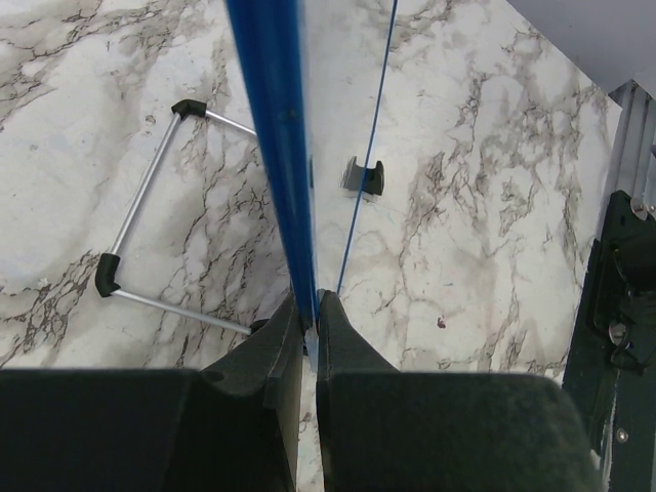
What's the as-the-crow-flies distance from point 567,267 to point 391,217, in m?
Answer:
My estimate is 0.214 meters.
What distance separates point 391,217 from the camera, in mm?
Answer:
Its depth is about 346 millimeters.
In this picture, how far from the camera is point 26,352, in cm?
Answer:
That's 22.1 centimeters.
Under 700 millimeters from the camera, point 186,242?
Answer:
Yes.
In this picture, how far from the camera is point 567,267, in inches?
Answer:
Maybe 16.4 inches.
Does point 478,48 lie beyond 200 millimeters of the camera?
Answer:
Yes.
